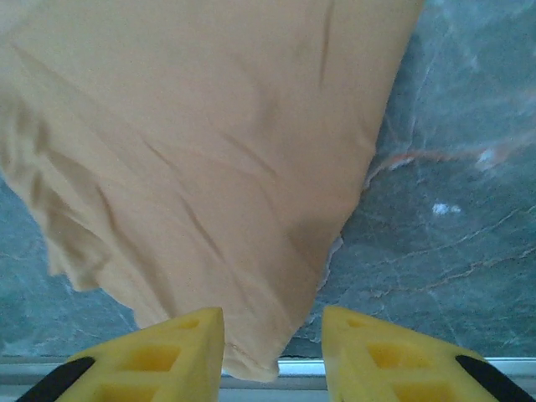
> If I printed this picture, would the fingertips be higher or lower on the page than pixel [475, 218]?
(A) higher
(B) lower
B
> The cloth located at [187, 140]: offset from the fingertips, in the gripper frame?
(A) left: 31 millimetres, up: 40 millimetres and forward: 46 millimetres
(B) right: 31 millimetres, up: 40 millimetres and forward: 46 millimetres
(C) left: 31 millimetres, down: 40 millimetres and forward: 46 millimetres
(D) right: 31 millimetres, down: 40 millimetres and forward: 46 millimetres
A
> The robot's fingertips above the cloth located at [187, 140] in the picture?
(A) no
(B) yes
A
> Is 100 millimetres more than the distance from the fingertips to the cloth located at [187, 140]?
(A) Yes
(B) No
A
